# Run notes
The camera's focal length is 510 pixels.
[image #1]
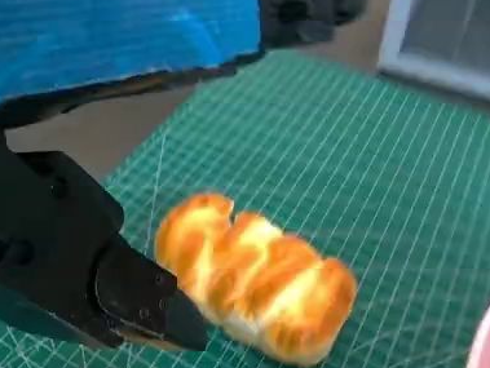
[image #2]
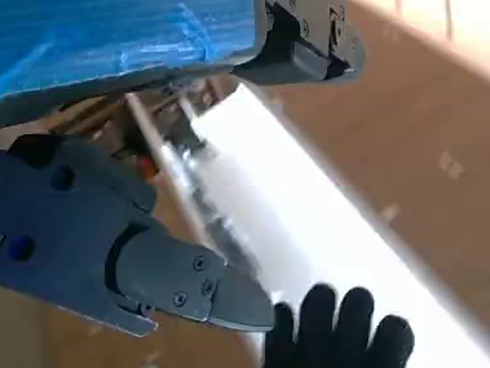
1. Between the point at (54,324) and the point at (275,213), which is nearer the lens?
the point at (54,324)
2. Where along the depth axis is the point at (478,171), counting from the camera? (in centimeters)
200 cm
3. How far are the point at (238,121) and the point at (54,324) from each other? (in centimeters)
161 cm
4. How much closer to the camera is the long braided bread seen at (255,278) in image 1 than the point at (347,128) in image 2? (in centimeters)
216 cm
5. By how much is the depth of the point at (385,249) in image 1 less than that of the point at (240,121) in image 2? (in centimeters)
291 cm
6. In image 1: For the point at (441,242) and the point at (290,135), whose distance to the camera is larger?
the point at (290,135)
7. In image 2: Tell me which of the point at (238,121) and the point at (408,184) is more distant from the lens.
the point at (238,121)
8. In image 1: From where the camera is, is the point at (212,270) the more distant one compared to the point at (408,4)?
no
